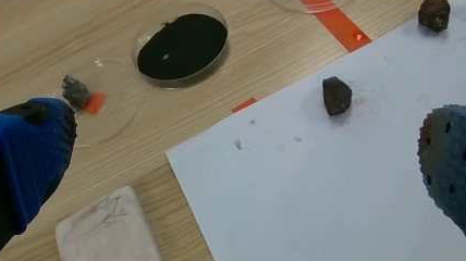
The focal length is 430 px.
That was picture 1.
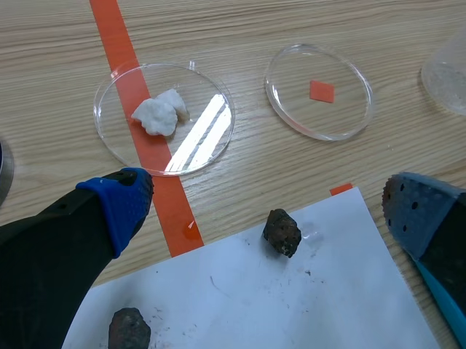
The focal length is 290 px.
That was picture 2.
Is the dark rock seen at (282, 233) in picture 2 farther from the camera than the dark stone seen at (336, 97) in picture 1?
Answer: No.
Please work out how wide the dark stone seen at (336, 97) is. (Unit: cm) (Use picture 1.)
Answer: 2.0 cm.
